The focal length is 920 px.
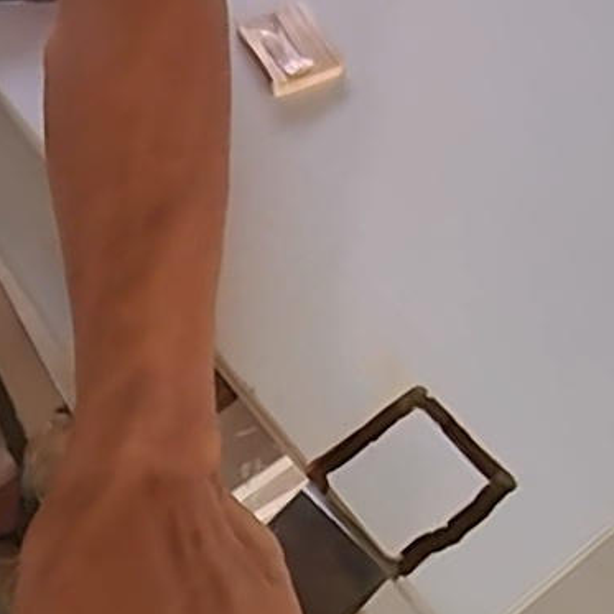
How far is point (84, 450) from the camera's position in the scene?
31.2 cm

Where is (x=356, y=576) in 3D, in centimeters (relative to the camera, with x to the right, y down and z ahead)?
(1.7, 9.7, 34.3)

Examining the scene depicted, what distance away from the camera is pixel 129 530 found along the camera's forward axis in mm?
301

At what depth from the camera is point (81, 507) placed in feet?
0.997

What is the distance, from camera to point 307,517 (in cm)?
34.8

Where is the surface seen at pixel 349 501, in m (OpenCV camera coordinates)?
(0.015, 0.072, 0.350)

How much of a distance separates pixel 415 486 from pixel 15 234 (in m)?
0.230

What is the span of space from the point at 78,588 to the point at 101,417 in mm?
57

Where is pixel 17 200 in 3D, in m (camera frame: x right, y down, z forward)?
(-0.148, -0.055, 0.456)

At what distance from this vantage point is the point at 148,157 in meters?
0.347

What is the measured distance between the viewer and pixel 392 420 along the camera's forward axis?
37.0 cm

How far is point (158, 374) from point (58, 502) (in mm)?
56

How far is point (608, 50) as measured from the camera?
1.033m

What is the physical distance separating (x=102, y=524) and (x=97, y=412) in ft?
0.126

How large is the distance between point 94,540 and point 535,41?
977 millimetres

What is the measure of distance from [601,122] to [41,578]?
3.048 feet

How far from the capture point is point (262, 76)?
17.20 inches

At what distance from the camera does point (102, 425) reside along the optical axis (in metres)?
0.312
